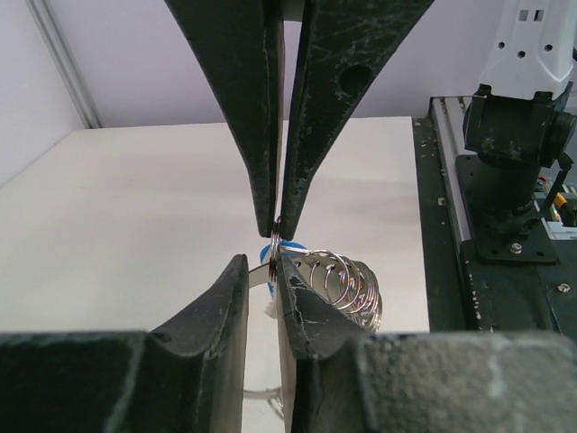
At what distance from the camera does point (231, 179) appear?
Somewhere near 58.9 cm.
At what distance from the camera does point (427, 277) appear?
Somewhere near 40.4 cm.
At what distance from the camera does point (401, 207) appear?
Somewhere near 48.7 cm.
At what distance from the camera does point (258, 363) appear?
Somewhere near 34.2 cm.
